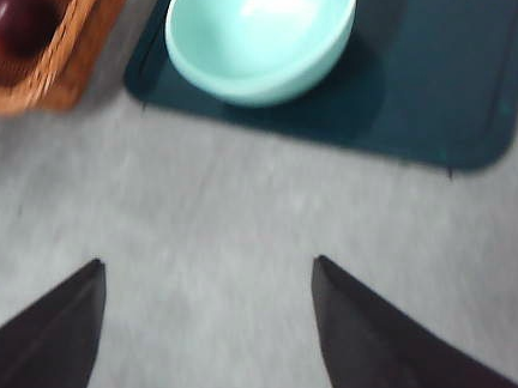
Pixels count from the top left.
<question>alignment move for the teal bowl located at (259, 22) in centimetres? Format: JSON Count right and down as positive.</question>
<answer>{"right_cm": 3.7, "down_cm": -1.6}</answer>
<question>I need the approach-axis distance from the fingertips to the teal bowl. Answer in centimetres. Format: JSON</question>
<answer>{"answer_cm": 28.4}</answer>
<question>Tell me the along-axis distance from the gripper's tips to the dark tray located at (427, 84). Answer in centimetres. Format: JSON</question>
<answer>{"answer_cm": 21.0}</answer>
<question>Relative to the hand, does the dark tray fall on the left or right? Format: JSON</question>
<answer>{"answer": "right"}</answer>
